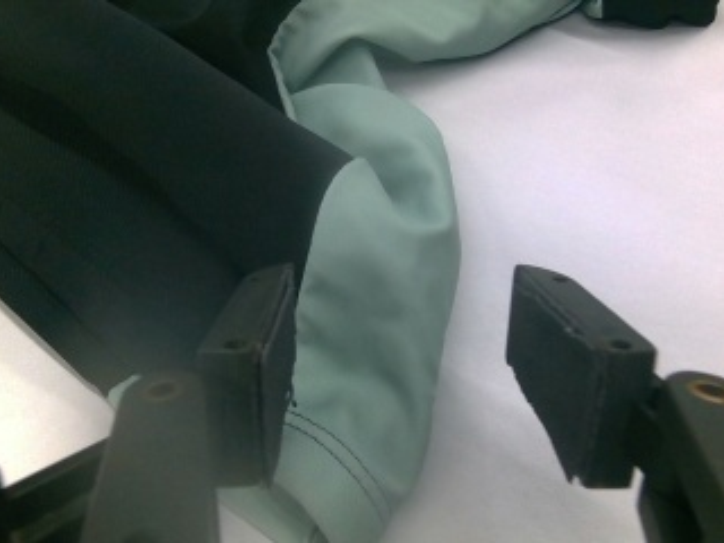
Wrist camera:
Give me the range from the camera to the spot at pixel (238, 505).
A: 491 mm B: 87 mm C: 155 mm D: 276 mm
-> B
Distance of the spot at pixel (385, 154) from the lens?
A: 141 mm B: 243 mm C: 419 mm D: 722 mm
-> A
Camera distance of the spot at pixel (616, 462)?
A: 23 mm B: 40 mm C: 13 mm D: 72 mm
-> D
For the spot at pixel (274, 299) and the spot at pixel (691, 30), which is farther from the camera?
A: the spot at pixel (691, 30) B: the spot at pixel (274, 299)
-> A
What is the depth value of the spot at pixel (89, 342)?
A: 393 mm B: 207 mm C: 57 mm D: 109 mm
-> D
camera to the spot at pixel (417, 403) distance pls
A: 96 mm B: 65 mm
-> A
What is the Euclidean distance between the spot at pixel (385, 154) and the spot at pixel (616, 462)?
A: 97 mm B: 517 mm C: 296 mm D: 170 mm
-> A
